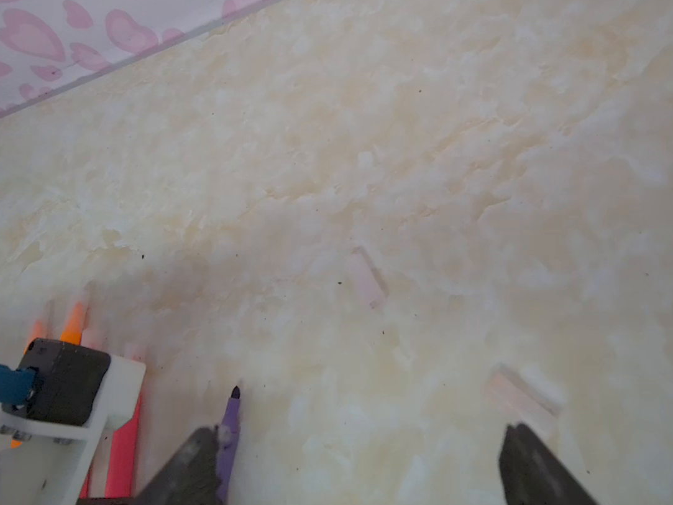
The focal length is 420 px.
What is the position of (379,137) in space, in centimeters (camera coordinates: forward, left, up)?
(32.7, -3.5, 8.7)

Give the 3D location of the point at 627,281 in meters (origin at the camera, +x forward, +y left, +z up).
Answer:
(0.229, -0.164, -0.015)

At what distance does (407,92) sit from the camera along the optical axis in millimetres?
329

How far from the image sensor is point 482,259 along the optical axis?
0.265 meters

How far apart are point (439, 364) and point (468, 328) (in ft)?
0.089

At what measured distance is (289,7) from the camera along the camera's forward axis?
1.402ft

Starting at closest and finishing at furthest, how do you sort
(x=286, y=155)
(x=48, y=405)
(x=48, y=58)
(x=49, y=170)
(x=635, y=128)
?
(x=48, y=405), (x=635, y=128), (x=286, y=155), (x=49, y=170), (x=48, y=58)

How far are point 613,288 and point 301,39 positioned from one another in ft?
1.104

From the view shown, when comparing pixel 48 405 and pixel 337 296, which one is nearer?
pixel 48 405

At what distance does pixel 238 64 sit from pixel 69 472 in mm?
358

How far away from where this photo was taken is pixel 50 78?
58.2cm

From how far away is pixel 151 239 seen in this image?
1.292 ft

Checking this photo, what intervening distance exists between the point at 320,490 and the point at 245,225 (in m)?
0.190

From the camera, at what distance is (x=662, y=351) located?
0.214m

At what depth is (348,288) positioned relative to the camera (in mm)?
298

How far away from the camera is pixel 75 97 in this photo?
536 millimetres

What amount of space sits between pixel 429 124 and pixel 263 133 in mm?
155

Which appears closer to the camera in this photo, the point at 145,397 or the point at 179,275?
the point at 145,397

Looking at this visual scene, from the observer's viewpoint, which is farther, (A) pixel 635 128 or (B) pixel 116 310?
(B) pixel 116 310

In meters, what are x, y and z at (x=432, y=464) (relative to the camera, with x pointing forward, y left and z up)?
(0.244, -0.055, -0.110)

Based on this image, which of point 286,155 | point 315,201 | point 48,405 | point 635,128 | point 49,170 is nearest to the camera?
point 48,405

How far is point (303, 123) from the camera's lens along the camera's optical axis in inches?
14.37

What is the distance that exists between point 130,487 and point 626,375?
0.327m
